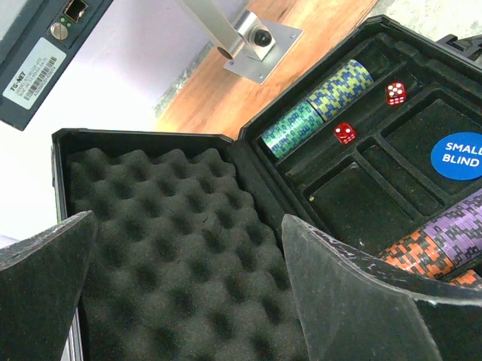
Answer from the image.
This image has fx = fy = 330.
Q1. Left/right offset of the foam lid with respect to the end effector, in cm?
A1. left by 5.3

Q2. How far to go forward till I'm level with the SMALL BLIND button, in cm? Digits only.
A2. 12.8

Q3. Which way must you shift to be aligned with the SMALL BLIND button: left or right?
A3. right

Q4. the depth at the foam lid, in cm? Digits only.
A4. 34.5

